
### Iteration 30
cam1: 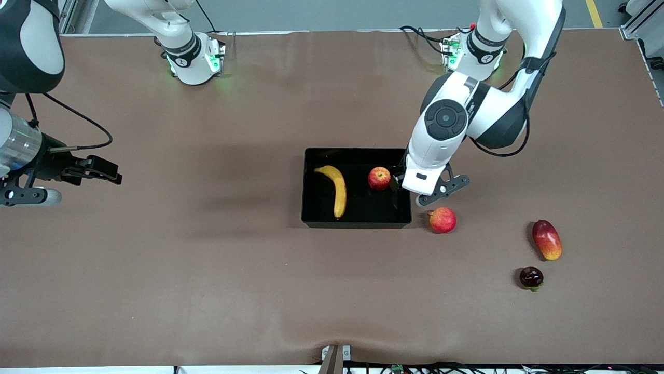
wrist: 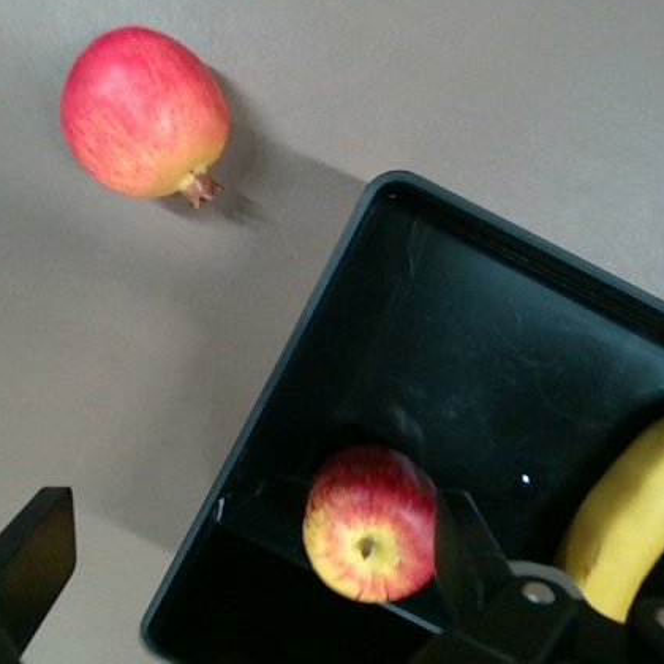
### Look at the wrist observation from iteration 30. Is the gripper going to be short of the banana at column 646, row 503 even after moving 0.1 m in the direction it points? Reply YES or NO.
YES


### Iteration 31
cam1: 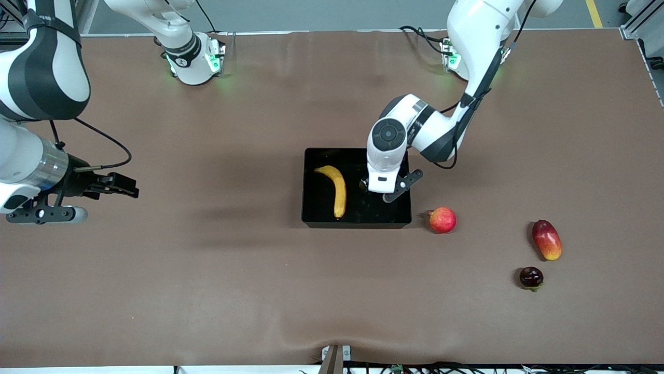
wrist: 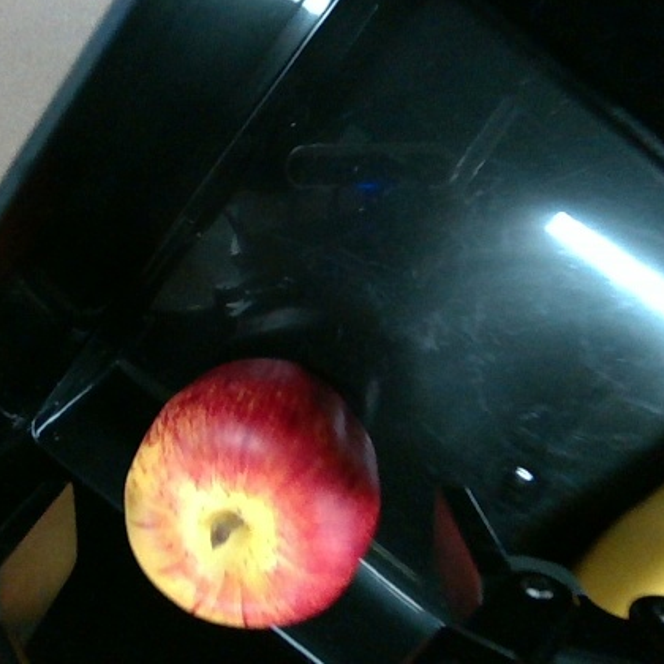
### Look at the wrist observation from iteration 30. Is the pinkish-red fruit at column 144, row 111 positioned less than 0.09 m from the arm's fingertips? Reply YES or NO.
NO

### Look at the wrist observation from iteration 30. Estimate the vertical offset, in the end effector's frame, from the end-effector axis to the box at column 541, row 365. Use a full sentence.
Viewed through the wrist-mounted camera, the box at column 541, row 365 is displaced vertically from the gripper's boresight by 0.006 m up.

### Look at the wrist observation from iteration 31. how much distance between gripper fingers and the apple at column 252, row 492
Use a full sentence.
Distance from the claw tips to the apple at column 252, row 492 is estimated at 0.015 m.

